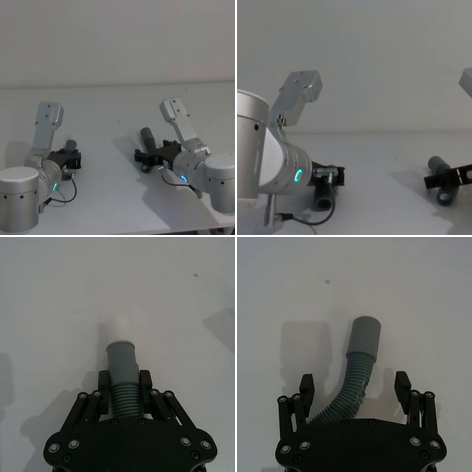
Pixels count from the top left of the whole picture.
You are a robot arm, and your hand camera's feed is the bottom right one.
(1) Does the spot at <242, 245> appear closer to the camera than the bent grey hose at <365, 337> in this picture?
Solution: no
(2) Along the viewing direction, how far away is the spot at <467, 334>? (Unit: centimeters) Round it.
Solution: about 22 centimeters
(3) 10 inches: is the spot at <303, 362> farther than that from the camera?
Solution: no
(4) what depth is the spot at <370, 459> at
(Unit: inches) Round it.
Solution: about 4 inches
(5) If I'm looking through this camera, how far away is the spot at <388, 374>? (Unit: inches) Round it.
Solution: about 8 inches
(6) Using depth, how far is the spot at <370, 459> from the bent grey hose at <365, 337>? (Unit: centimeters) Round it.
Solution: about 10 centimeters
